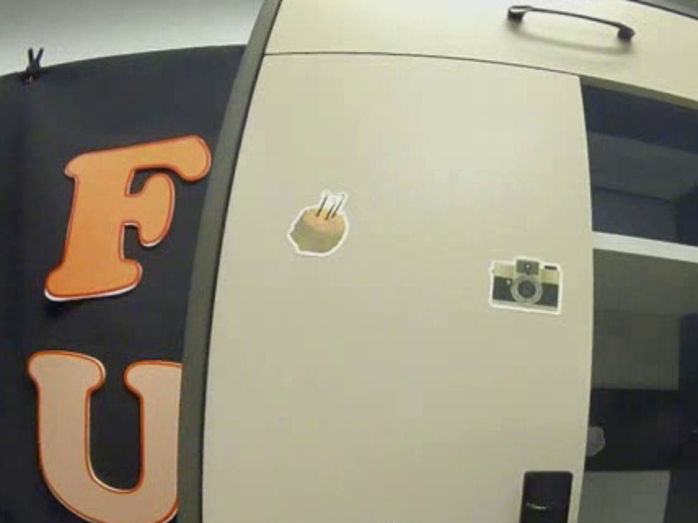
The shelf located at (690, 263) or the cabinet located at (397, 417): which one is farther away from the camera?
The shelf.
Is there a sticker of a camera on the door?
Yes, there is.
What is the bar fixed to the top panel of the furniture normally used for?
It is a handle for pulling the panel open.
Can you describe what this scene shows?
A pale cabinet with two stickers on its door fills much of the view, with a darker section on the right. On the left, a dark banner with big orange and peach letters hangs against a light wall.
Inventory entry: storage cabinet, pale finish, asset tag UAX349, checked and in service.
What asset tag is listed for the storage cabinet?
The asset tag listed is UAX349.
